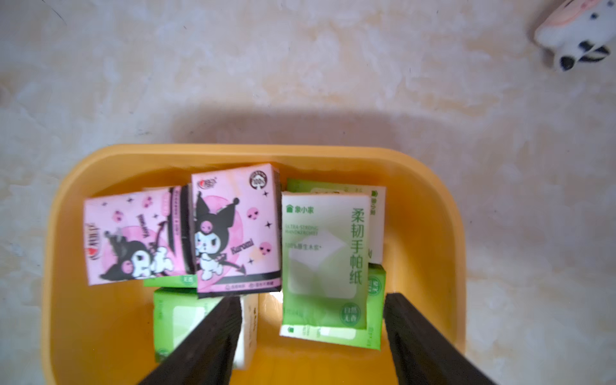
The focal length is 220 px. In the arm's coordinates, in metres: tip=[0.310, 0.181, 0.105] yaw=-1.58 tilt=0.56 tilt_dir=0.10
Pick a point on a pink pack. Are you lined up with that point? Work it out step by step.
Pink pack: at (236, 197)
Spot straight below the gripper: (313, 290)
Error right in the image ≈ -0.047 m
Error up in the image ≈ 0.051 m
Image right, in the arm's axes = (cos(yaw), sin(yaw)) = (cos(-1.58), sin(-1.58)) = (-0.009, -1.000)
Image up, in the arm's axes = (-sin(yaw), cos(yaw)) = (1.000, -0.009)
Move = error right · image right + error up · image up = -0.047 · (-0.009, -1.000) + 0.051 · (1.000, -0.009) = (0.051, 0.047) m
Goal = tip + move = (0.310, 0.181) + (0.051, 0.047) = (0.361, 0.228) m
Length of the move = √(0.051² + 0.047²) = 0.069 m
Lined up (within 0.02 m)? 0.069 ≥ 0.02, so no
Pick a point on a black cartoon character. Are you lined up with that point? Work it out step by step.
Black cartoon character: at (142, 262)
Spot straight below the gripper: (313, 290)
Error right in the image ≈ -0.106 m
Error up in the image ≈ 0.012 m
Image right, in the arm's axes = (cos(yaw), sin(yaw)) = (cos(-1.58), sin(-1.58)) = (-0.009, -1.000)
Image up, in the arm's axes = (-sin(yaw), cos(yaw)) = (1.000, -0.009)
Move = error right · image right + error up · image up = -0.106 · (-0.009, -1.000) + 0.012 · (1.000, -0.009) = (0.013, 0.106) m
Goal = tip + move = (0.310, 0.181) + (0.013, 0.106) = (0.323, 0.287) m
Length of the move = √(0.013² + 0.106²) = 0.107 m
Lined up (within 0.02 m)? 0.107 ≥ 0.02, so no
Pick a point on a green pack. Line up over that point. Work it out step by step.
Green pack: at (326, 227)
Spot straight below the gripper: (313, 290)
Error right in the image ≈ 0.007 m
Error up in the image ≈ 0.034 m
Image right, in the arm's axes = (cos(yaw), sin(yaw)) = (cos(-1.58), sin(-1.58)) = (-0.009, -1.000)
Image up, in the arm's axes = (-sin(yaw), cos(yaw)) = (1.000, -0.009)
Move = error right · image right + error up · image up = 0.007 · (-0.009, -1.000) + 0.034 · (1.000, -0.009) = (0.034, -0.007) m
Goal = tip + move = (0.310, 0.181) + (0.034, -0.007) = (0.344, 0.174) m
Length of the move = √(0.034² + (-0.007)²) = 0.035 m
Lined up already (within 0.02 m)? 0.035 ≥ 0.02, so no
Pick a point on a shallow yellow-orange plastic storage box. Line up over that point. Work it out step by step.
Shallow yellow-orange plastic storage box: at (97, 345)
Spot straight below the gripper: (313, 290)
Error right in the image ≈ -0.152 m
Error up in the image ≈ -0.044 m
Image right, in the arm's axes = (cos(yaw), sin(yaw)) = (cos(-1.58), sin(-1.58)) = (-0.009, -1.000)
Image up, in the arm's axes = (-sin(yaw), cos(yaw)) = (1.000, -0.009)
Move = error right · image right + error up · image up = -0.152 · (-0.009, -1.000) + (-0.044) · (1.000, -0.009) = (-0.043, 0.152) m
Goal = tip + move = (0.310, 0.181) + (-0.043, 0.152) = (0.267, 0.333) m
Length of the move = √((-0.043)² + 0.152²) = 0.158 m
Lined up already (within 0.02 m)? 0.158 ≥ 0.02, so no
